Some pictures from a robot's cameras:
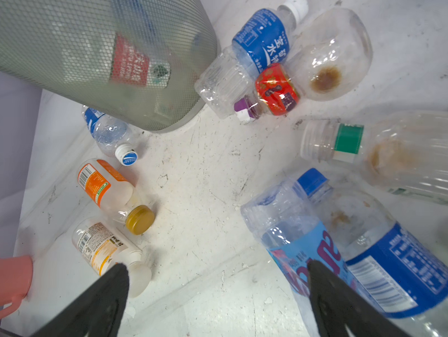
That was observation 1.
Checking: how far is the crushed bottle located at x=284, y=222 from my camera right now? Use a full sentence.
The distance between the lens and the crushed bottle located at x=284, y=222 is 0.142 meters.
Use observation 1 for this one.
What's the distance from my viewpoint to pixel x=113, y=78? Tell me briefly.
Pixel x=113, y=78 appears at a camera distance of 0.196 meters.
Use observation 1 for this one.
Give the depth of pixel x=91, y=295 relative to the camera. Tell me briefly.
The camera's distance to pixel x=91, y=295 comes out to 0.071 meters.
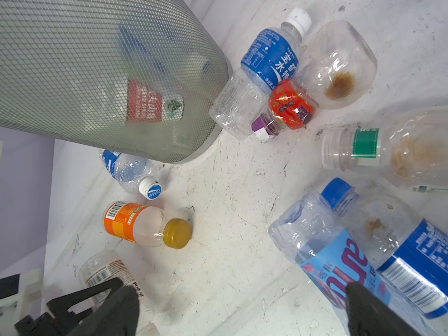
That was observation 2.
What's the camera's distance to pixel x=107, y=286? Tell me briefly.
Pixel x=107, y=286 sits 0.310 meters from the camera.
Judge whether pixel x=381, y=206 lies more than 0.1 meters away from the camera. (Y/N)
Y.
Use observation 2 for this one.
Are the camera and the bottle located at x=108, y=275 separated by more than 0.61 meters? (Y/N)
N.
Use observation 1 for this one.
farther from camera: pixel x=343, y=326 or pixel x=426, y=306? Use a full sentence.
Between pixel x=343, y=326 and pixel x=426, y=306, the greater distance from the camera belongs to pixel x=426, y=306.
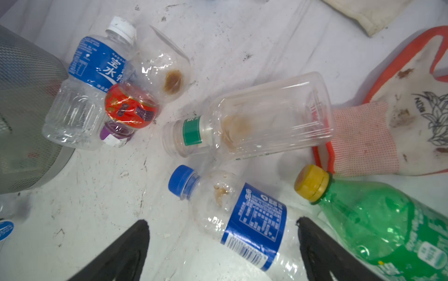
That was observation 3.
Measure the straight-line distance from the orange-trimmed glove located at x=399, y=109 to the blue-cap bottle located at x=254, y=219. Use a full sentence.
The distance separating the orange-trimmed glove located at x=399, y=109 and the blue-cap bottle located at x=254, y=219 is roughly 0.171 meters.
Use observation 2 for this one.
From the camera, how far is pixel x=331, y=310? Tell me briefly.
The distance between the lens and pixel x=331, y=310 is 0.217 meters.
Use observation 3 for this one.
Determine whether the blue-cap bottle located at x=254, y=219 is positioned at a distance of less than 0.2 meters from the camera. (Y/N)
Y.
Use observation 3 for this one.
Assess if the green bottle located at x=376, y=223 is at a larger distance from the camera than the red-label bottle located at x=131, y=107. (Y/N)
N.
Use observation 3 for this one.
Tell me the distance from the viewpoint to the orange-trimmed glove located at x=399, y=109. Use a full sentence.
From the lens, the orange-trimmed glove located at x=399, y=109 is about 0.153 meters away.
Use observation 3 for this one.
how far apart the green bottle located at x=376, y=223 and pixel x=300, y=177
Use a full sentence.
Pixel x=300, y=177 lies at a distance from the green bottle located at x=376, y=223 of about 0.058 meters.
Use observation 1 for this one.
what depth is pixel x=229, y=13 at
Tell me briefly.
The camera sees pixel x=229, y=13 at a depth of 0.322 meters.
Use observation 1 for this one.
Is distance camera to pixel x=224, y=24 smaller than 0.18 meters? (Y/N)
N.
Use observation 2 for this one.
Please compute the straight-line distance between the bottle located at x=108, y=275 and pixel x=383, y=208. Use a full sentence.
The Euclidean distance from the bottle located at x=108, y=275 to pixel x=383, y=208 measures 0.362 meters.
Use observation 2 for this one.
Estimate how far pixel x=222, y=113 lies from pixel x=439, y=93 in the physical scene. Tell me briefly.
Between pixel x=439, y=93 and pixel x=222, y=113, the distance is 0.223 meters.
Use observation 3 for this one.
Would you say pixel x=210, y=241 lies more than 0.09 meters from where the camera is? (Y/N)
Y.
